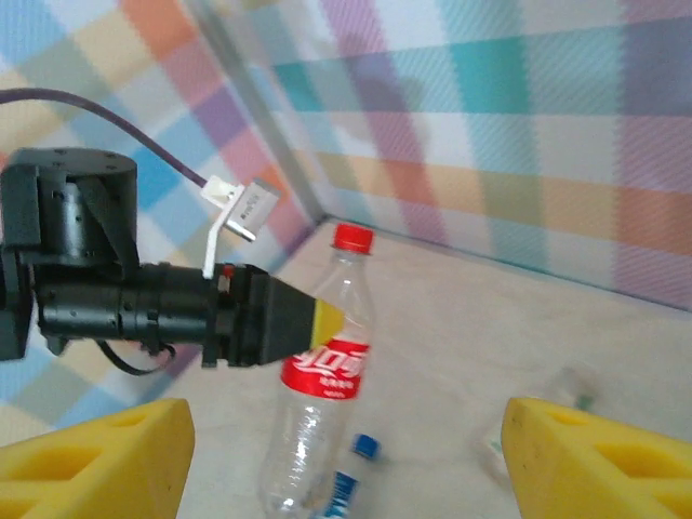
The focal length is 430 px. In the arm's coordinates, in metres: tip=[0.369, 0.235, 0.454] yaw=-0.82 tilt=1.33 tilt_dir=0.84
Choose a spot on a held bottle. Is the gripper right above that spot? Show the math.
Held bottle: pixel (325, 411)
Where the gripper would land: below the image
Error right in the image ≈ -0.085 m
Error up in the image ≈ 0.117 m
Image right, in the arm's axes = (cos(yaw), sin(yaw)) = (cos(-0.82), sin(-0.82)) = (0.682, -0.731)
Image up, in the arm's axes = (-sin(yaw), cos(yaw)) = (0.731, 0.682)
Move = error right * image right + error up * image up = -0.085 * (0.682, -0.731) + 0.117 * (0.731, 0.682) = (0.028, 0.142) m
New position = tip + move = (0.369, 0.235) + (0.028, 0.142) = (0.397, 0.377) m
Length of the move = sqrt(0.028^2 + 0.142^2) = 0.145 m
Lined up (within 0.02 m)? 0.145 >= 0.02, so no
